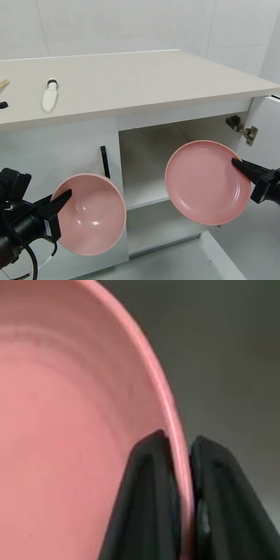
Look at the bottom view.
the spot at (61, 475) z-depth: 14.9 centimeters.
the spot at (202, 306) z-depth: 62.9 centimeters.
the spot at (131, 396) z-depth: 13.3 centimeters.
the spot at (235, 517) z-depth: 9.8 centimeters.
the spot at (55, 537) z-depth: 14.6 centimeters.
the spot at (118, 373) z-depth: 13.7 centimeters.
